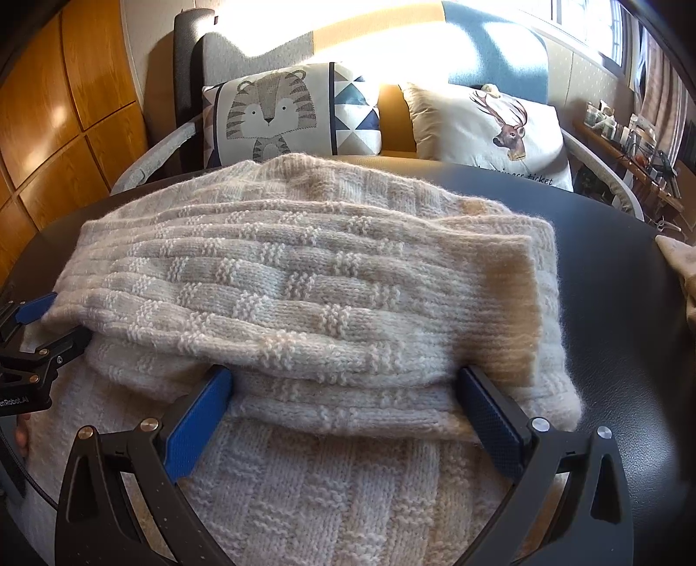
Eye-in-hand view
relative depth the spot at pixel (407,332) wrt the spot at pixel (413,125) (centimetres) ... -46.8
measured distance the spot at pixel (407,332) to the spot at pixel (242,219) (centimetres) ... 11.7
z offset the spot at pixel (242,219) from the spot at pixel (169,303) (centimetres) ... 3.6
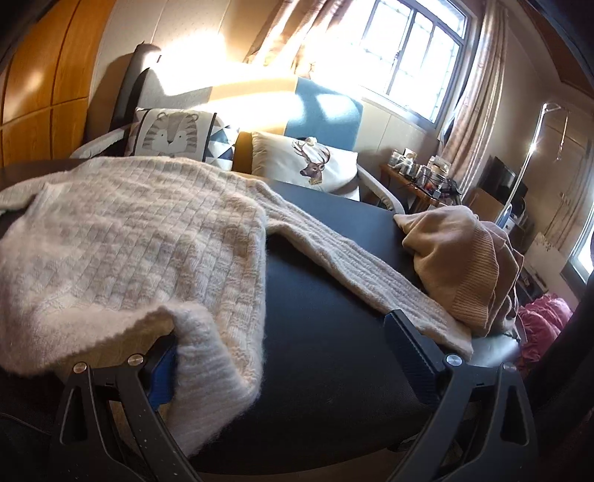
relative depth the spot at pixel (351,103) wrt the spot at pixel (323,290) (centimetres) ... 69.1
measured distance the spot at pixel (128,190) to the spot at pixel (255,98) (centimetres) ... 81.3
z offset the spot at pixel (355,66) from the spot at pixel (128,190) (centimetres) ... 78.0
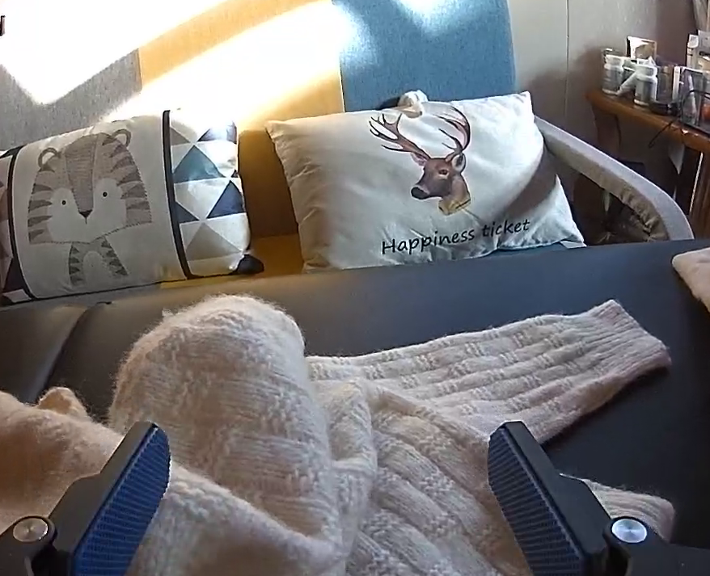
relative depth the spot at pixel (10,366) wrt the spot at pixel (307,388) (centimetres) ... 17.6
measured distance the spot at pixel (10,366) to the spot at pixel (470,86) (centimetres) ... 91.8
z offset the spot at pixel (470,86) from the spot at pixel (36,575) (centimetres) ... 87.3
